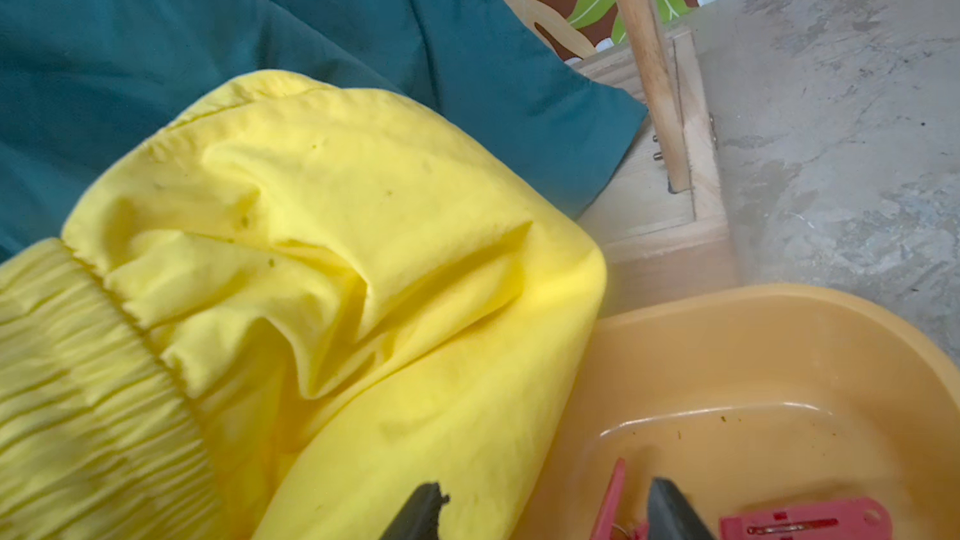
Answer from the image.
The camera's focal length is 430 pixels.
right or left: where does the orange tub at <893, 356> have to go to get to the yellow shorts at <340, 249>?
left

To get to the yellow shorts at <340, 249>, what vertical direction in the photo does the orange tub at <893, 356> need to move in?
up

